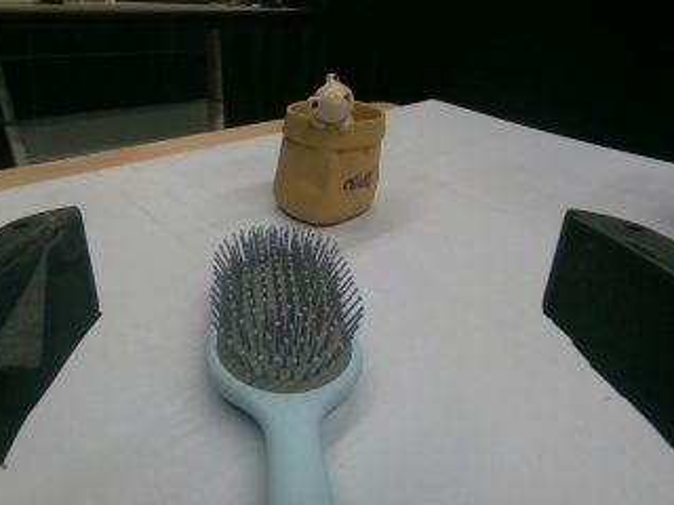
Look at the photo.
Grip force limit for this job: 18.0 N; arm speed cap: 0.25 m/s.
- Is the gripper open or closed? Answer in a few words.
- It is open.
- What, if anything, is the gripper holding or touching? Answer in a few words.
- Nothing
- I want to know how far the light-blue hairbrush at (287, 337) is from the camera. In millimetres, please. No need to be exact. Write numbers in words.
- One hundred ninety-two millimetres
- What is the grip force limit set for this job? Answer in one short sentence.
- The grip force limit is 18.0 N.
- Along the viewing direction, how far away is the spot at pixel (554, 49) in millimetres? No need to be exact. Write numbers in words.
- Eight hundred twenty-three millimetres
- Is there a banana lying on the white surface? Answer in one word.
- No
